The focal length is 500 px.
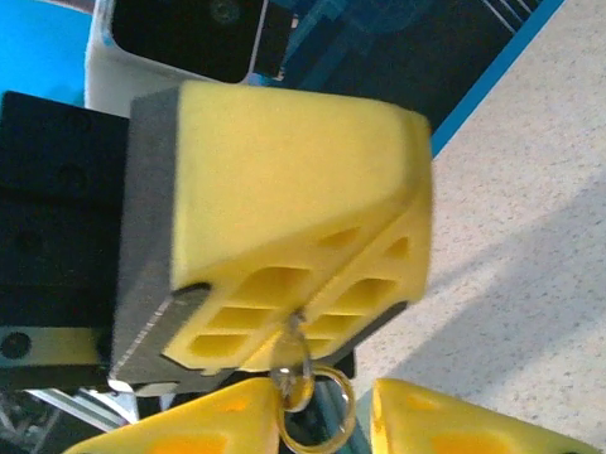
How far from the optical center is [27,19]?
1.960ft

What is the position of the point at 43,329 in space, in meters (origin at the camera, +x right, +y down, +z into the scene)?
(-0.060, 0.024, 0.116)

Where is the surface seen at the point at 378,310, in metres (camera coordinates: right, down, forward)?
(0.015, 0.016, 0.096)

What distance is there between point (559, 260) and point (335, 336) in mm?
332

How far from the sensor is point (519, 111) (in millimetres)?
557

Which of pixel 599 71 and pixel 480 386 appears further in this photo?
pixel 599 71

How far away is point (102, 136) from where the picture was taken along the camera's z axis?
0.124 meters

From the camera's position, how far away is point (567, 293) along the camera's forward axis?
350 millimetres

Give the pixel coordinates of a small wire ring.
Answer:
[318, 414]

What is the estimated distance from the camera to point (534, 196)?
0.446m

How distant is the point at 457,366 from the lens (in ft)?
1.291

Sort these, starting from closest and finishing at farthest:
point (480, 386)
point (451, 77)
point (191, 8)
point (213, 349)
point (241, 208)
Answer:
point (241, 208) < point (213, 349) < point (191, 8) < point (480, 386) < point (451, 77)

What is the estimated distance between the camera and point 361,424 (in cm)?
44.8

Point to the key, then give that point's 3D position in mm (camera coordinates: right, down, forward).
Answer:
[292,347], at (-2, 22, 92)

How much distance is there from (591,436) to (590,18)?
1.600 feet

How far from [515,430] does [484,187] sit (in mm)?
488

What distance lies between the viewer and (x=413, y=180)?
0.218ft

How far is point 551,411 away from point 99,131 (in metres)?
0.309

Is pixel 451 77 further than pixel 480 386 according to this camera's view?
Yes
